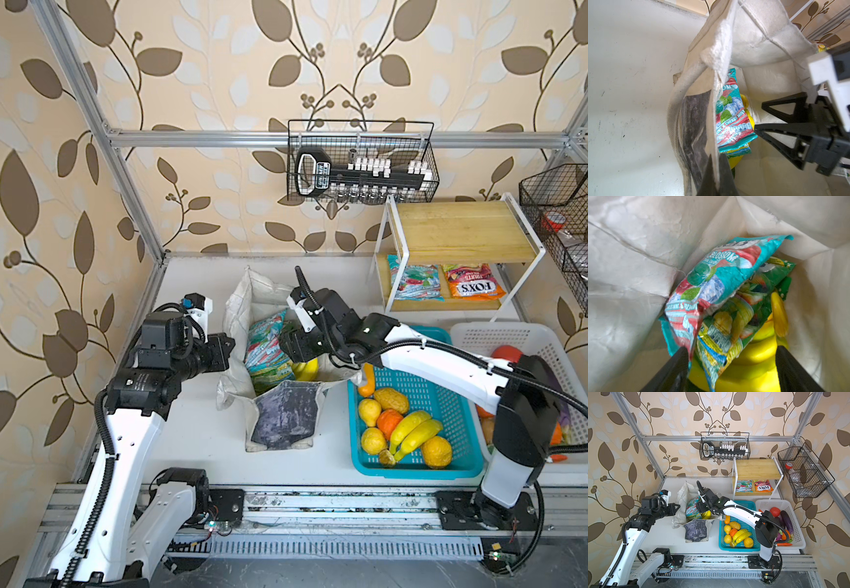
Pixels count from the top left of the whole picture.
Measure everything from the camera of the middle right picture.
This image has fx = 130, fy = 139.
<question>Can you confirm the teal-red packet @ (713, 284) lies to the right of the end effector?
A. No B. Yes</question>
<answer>A</answer>
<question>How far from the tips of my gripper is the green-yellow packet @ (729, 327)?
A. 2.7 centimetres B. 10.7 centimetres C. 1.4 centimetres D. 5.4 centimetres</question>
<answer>D</answer>
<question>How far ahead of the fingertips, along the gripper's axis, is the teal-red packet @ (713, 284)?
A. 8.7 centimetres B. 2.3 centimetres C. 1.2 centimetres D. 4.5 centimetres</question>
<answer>D</answer>
